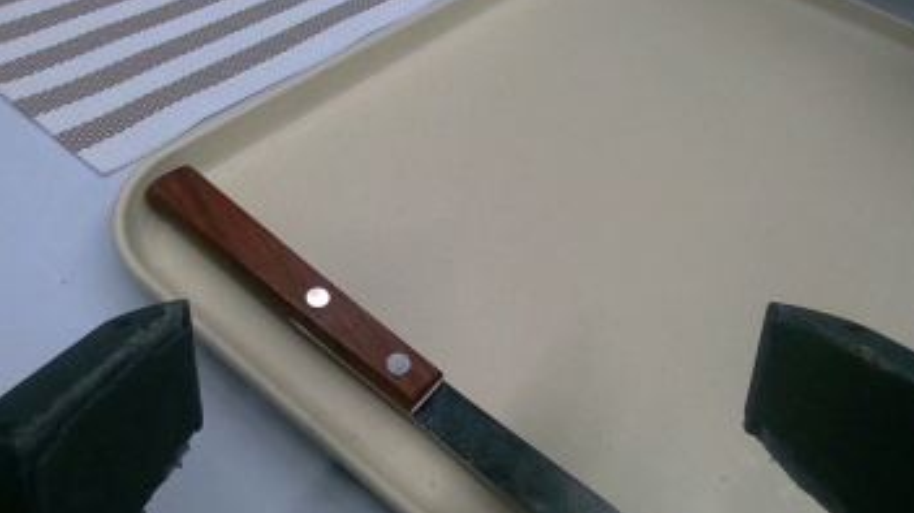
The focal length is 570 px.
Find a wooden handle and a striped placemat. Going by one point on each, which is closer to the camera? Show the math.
Wooden handle: at (313, 303), depth ~ 14.4 cm
Striped placemat: at (123, 53), depth ~ 21.3 cm
Depths: 14.4 < 21.3
Closer: wooden handle
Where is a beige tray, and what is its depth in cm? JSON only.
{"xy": [623, 154], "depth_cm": 21.9}
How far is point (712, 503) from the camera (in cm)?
14.0
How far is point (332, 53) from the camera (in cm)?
23.2
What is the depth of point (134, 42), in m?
0.217
